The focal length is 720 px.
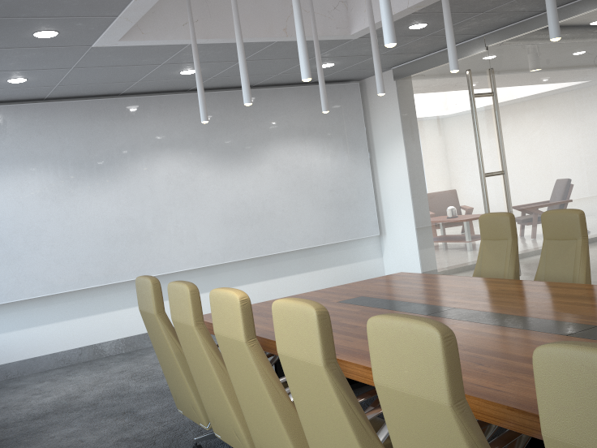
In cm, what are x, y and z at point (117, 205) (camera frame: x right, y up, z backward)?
(-244, 25, -962)

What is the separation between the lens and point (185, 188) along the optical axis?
1008 centimetres

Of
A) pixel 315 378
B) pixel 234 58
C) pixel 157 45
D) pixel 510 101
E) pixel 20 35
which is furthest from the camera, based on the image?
pixel 510 101

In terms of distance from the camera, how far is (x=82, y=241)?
9399 millimetres

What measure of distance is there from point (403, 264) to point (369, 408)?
24.6 ft

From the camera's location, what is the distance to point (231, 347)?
12.9ft

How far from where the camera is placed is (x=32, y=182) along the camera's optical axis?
912 centimetres

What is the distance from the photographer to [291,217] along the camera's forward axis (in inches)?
427

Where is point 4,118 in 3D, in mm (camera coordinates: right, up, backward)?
(-3709, 1335, -8977)

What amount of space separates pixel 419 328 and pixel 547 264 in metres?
4.34

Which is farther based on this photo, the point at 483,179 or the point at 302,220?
the point at 302,220

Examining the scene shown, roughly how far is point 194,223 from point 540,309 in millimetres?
6224

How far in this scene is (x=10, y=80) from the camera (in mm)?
7760

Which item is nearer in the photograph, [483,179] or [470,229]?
[483,179]

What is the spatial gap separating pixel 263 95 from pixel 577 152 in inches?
181

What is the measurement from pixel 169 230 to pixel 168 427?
4098mm

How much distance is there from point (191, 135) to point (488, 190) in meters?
4.15

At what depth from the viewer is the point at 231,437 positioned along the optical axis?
4.69 meters

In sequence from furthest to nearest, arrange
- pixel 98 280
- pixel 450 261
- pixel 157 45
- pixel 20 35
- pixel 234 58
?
pixel 450 261, pixel 98 280, pixel 234 58, pixel 157 45, pixel 20 35

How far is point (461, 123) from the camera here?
9.72 meters

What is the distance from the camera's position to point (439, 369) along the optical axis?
7.63ft

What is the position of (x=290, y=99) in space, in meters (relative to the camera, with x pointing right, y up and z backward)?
(-0.12, 1.90, -10.90)
